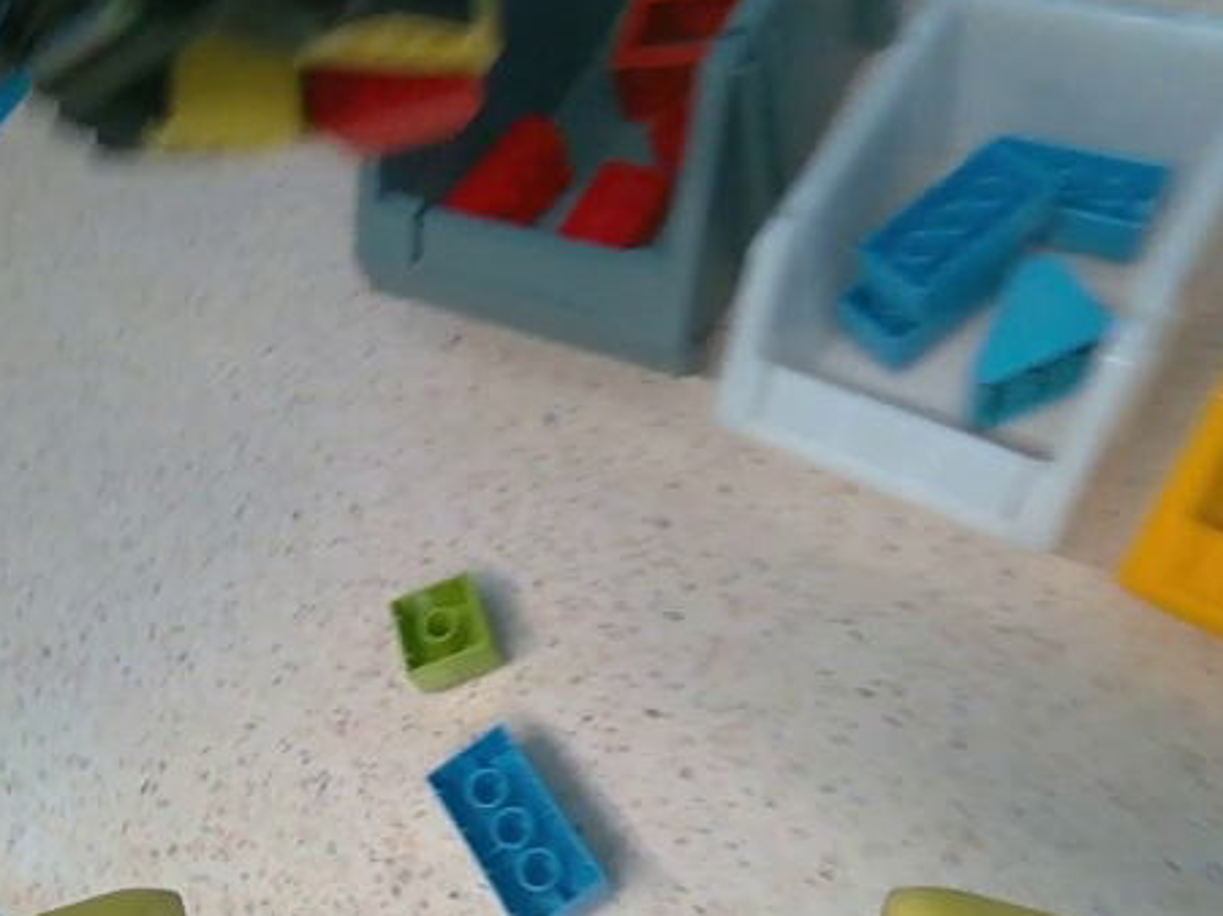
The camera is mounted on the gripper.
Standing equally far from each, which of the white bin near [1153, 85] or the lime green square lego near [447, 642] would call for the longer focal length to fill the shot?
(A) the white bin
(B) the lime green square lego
B
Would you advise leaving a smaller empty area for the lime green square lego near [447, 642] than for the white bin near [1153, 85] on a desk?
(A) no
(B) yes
B
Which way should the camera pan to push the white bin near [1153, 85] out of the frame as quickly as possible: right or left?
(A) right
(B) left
B
